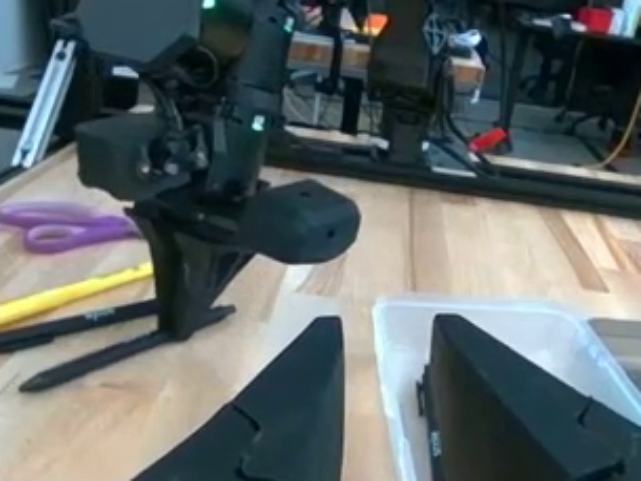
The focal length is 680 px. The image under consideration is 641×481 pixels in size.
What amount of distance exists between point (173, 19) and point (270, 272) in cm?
25.6

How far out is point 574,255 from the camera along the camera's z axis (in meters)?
0.63

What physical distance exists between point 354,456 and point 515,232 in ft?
1.26

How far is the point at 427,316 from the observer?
42.8cm

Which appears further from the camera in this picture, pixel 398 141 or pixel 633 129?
pixel 633 129

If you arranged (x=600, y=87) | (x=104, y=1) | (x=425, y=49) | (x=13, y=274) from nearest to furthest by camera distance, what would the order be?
1. (x=104, y=1)
2. (x=13, y=274)
3. (x=425, y=49)
4. (x=600, y=87)

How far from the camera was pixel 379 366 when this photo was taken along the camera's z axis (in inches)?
15.18

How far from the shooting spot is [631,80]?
3.96 metres

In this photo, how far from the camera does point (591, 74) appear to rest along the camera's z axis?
13.085 ft

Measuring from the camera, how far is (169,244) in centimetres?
39.1

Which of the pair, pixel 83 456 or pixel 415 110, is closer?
pixel 83 456

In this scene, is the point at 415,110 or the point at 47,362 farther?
the point at 415,110

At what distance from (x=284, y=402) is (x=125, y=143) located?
278mm

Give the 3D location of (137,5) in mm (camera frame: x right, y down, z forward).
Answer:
(-81, -105, 306)

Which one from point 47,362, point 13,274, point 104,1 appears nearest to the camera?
point 104,1

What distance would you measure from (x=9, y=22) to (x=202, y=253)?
3.98 metres

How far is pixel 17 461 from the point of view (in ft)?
1.03

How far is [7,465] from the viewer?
31.2 centimetres

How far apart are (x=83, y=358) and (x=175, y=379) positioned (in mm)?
53

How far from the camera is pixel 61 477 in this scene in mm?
308

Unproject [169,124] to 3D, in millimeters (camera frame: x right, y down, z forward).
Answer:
(-75, -57, 341)

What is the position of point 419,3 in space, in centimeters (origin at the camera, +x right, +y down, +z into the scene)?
(9.2, -21.9, 62.9)

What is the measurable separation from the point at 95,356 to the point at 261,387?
13.07 inches
